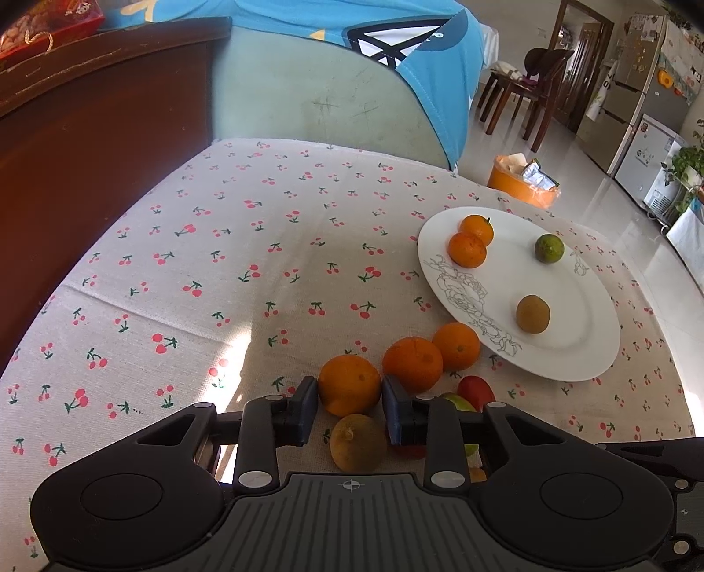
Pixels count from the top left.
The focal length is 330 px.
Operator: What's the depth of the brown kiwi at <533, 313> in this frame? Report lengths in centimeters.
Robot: About 21.0 centimeters.
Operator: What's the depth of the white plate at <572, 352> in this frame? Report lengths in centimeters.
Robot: About 21.0 centimeters.
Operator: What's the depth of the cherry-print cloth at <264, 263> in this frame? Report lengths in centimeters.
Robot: About 22.9 centimeters.
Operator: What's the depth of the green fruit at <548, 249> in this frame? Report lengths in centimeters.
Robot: About 27.1 centimeters.
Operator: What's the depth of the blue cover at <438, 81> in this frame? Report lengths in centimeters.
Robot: About 29.2 centimeters.
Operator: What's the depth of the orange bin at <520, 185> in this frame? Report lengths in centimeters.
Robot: About 68.4 centimeters.
